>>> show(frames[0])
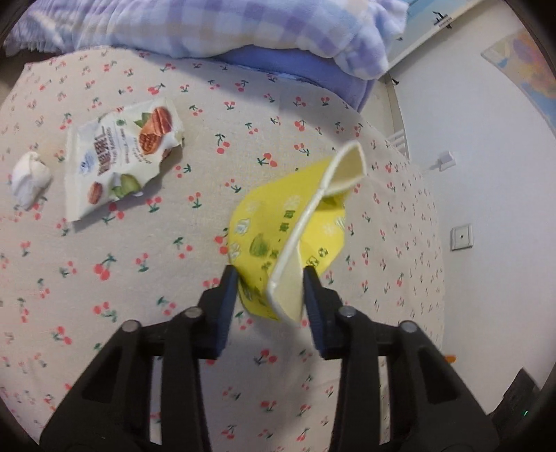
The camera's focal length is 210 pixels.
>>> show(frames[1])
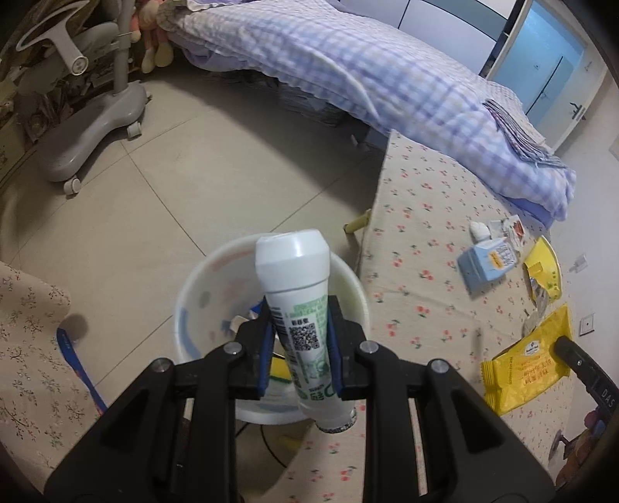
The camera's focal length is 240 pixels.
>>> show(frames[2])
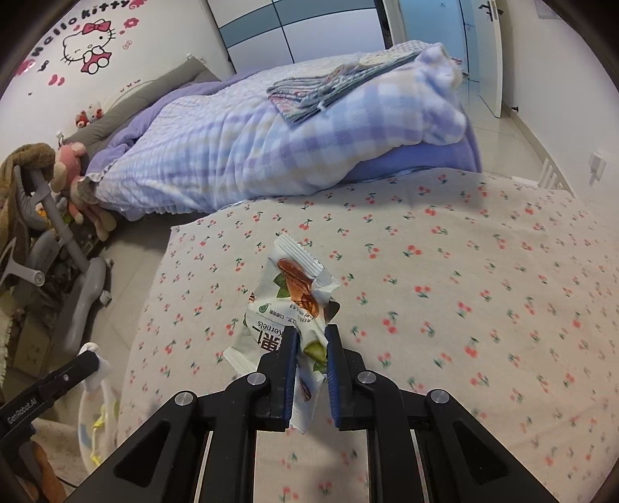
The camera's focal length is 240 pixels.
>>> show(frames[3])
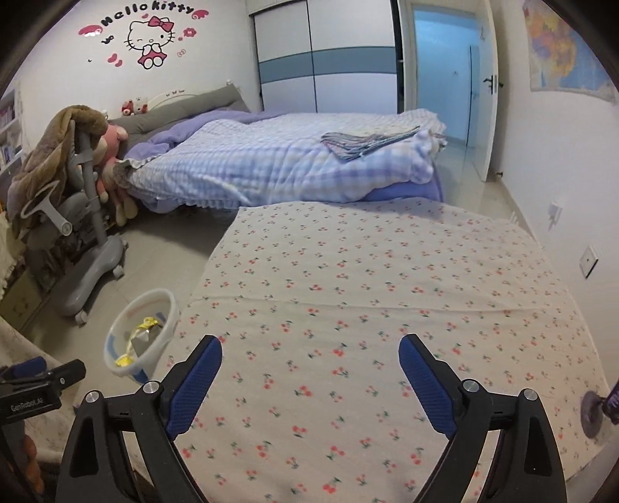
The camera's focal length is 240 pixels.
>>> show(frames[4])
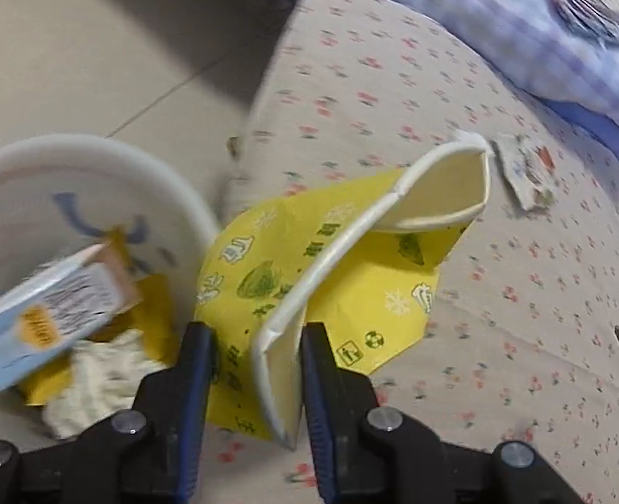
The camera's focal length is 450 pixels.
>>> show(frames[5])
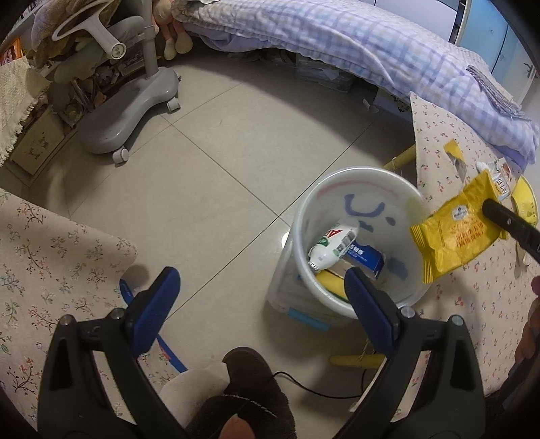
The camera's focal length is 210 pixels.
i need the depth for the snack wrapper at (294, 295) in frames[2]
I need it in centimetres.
Its depth is about 12.3 centimeters.
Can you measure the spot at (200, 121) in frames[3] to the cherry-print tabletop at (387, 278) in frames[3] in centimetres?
Around 165.8 centimeters.
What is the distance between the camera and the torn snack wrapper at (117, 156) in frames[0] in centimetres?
Looks like 10.8 centimeters.
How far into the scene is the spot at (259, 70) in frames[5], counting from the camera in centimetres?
I'd say 90.1 centimeters.
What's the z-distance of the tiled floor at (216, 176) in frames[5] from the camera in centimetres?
That's 61.7 centimeters.
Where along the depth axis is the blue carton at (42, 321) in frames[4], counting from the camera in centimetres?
Roughly 23.0 centimeters from the viewpoint.
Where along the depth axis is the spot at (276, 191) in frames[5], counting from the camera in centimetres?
Its depth is about 58.7 centimeters.
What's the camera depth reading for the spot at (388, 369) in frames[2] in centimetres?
Looks like 16.8 centimeters.
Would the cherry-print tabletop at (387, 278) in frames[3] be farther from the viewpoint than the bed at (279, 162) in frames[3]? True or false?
false
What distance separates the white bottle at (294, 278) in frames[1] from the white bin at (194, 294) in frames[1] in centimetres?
It comes to 17.5 centimeters.
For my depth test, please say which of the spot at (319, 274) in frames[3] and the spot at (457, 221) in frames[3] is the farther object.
The farther one is the spot at (457, 221) in frames[3].
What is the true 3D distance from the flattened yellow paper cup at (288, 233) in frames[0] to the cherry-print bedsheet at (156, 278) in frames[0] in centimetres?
Close to 8.9 centimeters.
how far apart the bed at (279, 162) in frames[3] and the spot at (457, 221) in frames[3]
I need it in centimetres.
49.1 centimeters
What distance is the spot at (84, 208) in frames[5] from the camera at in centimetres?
About 59.2 centimeters.
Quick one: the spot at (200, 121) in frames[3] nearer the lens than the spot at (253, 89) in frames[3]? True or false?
true
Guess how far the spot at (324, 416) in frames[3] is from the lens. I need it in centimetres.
Approximately 21.1 centimeters.
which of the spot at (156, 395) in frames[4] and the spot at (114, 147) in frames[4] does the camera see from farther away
I'd go with the spot at (114, 147) in frames[4].
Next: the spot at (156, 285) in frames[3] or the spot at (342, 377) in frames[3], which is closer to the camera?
The spot at (342, 377) in frames[3] is closer to the camera.
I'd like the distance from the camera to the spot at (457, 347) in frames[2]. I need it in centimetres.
About 16.1 centimeters from the camera.
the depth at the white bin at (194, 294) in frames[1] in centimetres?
Roughly 22.2 centimeters.
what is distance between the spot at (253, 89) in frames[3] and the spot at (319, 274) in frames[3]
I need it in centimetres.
I get 291.6 centimeters.
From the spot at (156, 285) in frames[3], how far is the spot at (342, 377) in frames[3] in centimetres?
93.1 centimeters
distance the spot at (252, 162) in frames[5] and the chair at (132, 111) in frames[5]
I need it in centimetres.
I'd say 56.2 centimeters.
